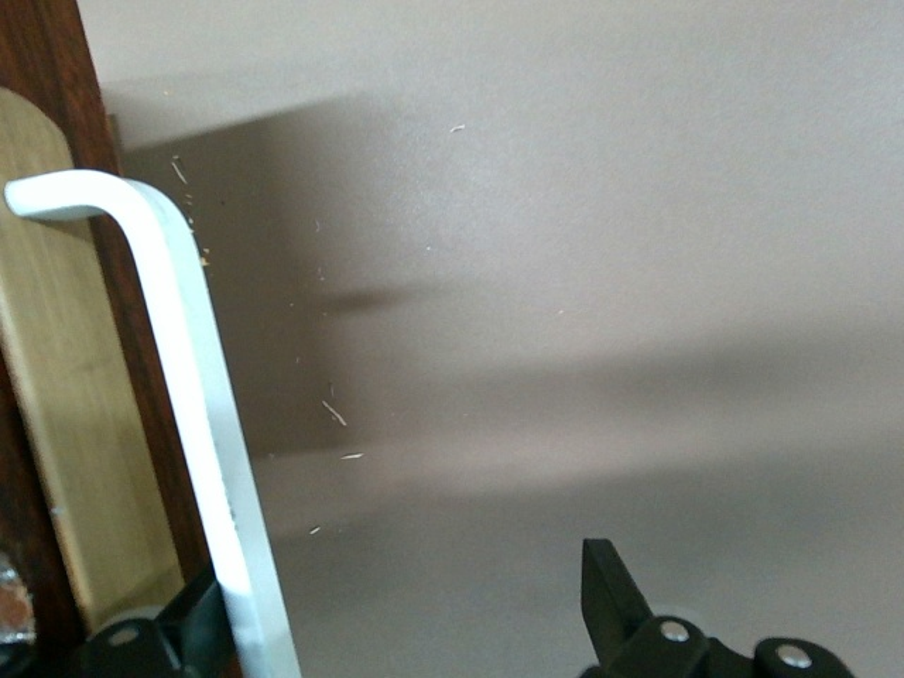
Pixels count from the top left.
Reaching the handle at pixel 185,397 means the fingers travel 5 cm left, 5 cm up and 4 cm back.
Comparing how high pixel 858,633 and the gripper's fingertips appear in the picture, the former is lower.
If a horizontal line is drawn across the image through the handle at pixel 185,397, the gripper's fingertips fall below it.
